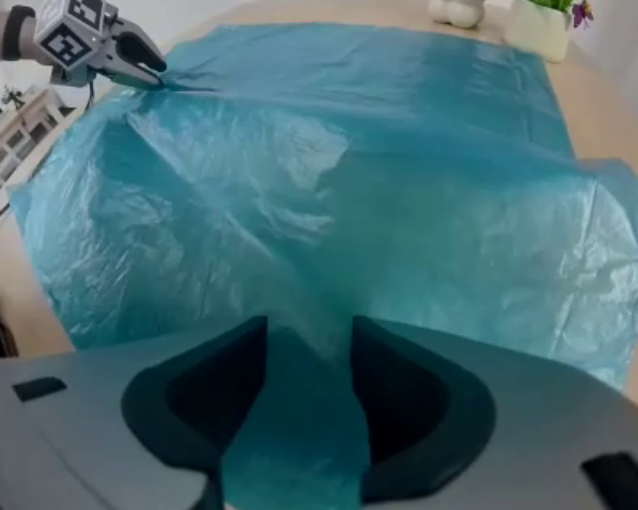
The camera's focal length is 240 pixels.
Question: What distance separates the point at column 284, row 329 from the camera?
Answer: about 12.5 cm

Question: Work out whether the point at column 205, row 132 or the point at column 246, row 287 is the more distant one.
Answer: the point at column 205, row 132

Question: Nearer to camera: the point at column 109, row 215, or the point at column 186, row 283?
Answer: the point at column 186, row 283

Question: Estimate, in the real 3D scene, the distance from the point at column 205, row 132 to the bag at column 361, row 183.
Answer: about 16.7 cm

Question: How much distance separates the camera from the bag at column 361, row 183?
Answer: about 15.5 cm

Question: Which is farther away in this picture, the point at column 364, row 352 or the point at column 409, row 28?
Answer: the point at column 409, row 28

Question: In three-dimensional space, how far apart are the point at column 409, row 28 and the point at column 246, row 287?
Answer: about 45.9 cm

